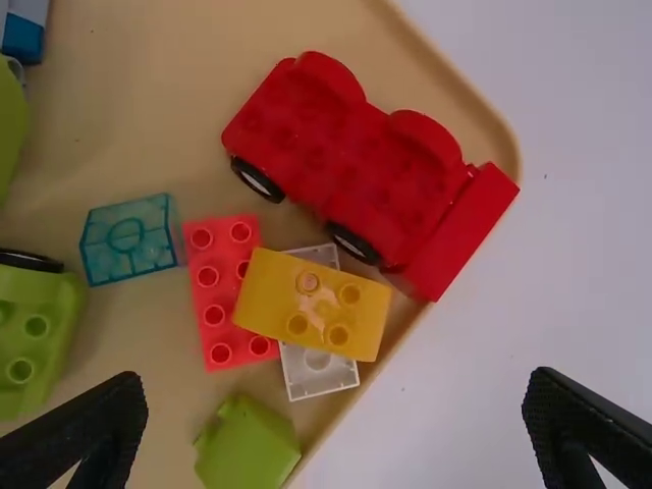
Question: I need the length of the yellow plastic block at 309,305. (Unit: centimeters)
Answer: 5.8 centimeters

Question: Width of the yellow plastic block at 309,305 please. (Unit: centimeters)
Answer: 3.0 centimeters

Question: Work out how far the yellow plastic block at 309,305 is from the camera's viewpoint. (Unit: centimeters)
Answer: 15.1 centimeters

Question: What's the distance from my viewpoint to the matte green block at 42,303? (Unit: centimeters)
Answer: 14.2 centimeters

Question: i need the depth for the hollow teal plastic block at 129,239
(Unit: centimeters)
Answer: 14.7 centimeters

